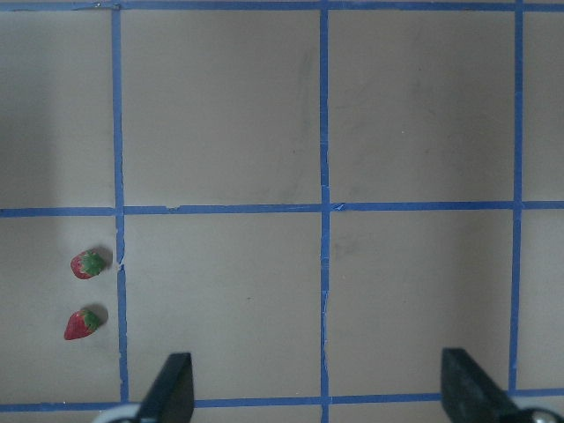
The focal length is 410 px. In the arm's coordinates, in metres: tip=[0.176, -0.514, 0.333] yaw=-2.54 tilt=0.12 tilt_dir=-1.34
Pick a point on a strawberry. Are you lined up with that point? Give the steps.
Strawberry: at (85, 322)
Spot straight below the gripper: (284, 264)
Offset right in the picture ≈ -0.233 m
Offset up in the picture ≈ -0.058 m
Picture right, in the arm's axes = (cos(yaw), sin(yaw)) = (cos(-2.54), sin(-2.54)) = (-0.824, -0.566)
Picture up, in the arm's axes = (-sin(yaw), cos(yaw)) = (0.566, -0.824)
Move = offset right * picture right + offset up * picture up = -0.233 * (-0.824, -0.566) + (-0.058) * (0.566, -0.824) = (0.159, 0.180) m
Target = tip + move = (0.176, -0.514) + (0.159, 0.180) = (0.335, -0.334) m
Distance to move = sqrt(0.159^2 + 0.180^2) = 0.240 m
Lined up (within 0.02 m)? 0.240 >= 0.02, so no
